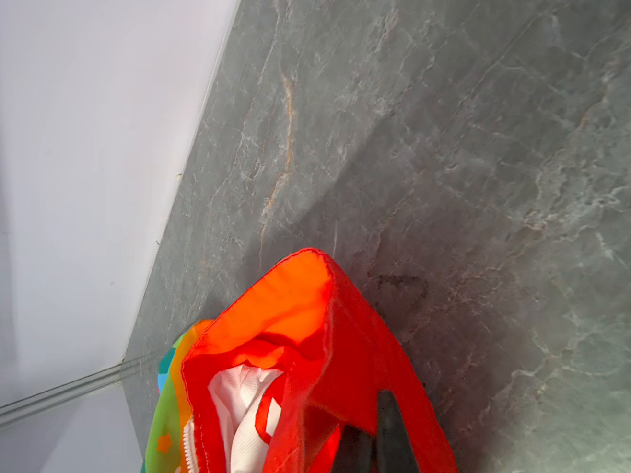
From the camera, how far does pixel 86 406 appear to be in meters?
0.91

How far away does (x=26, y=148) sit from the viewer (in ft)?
1.33

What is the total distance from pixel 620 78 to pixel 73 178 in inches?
21.21

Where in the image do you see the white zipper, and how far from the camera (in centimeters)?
(191, 452), 31.7 centimeters

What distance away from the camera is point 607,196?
0.394 ft

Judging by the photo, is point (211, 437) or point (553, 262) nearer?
point (553, 262)

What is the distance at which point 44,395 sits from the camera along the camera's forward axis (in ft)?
2.87

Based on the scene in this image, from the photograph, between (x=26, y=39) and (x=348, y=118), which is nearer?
(x=348, y=118)

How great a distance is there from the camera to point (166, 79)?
0.39 meters

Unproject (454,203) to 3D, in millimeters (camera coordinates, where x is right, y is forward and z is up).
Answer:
(81, 176, 18)

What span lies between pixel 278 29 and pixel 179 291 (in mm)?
379

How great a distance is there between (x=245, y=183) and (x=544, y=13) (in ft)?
0.92

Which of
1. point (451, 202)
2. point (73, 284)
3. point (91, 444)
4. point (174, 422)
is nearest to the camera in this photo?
point (451, 202)

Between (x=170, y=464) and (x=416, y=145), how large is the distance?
1.199 ft

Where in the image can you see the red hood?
(345,327)

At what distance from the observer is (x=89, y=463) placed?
2.787ft

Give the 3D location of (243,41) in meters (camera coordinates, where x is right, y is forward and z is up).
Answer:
(-0.065, 0.320, 0.175)

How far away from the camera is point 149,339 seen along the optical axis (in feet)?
2.20

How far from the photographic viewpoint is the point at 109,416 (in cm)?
90.9
